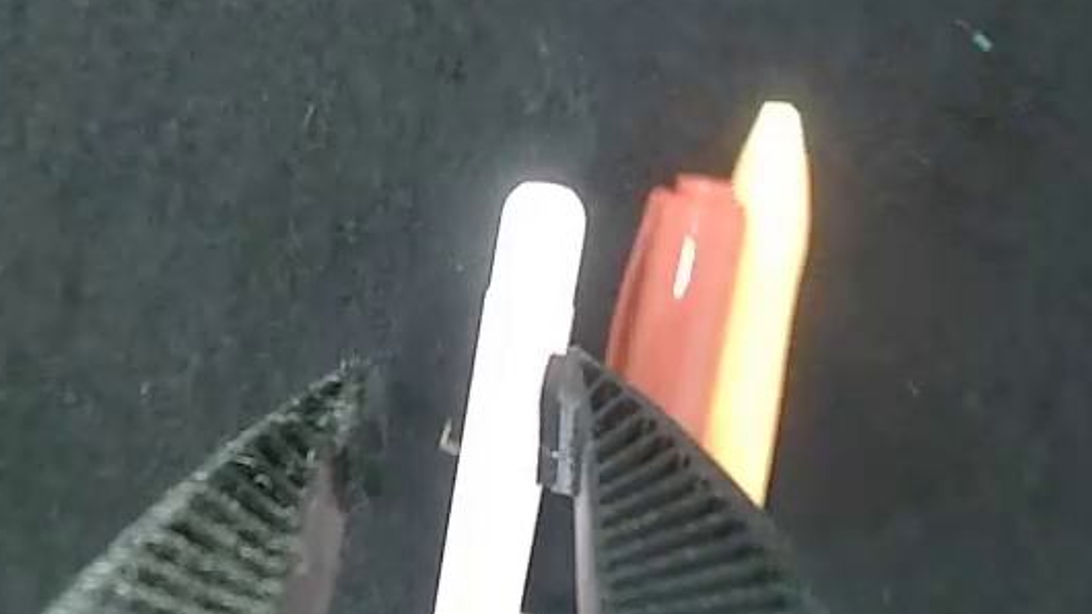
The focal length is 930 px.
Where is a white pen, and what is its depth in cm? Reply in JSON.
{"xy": [505, 386], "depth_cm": 13.0}
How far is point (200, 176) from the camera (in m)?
0.130
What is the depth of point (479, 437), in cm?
13.1
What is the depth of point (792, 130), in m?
0.129
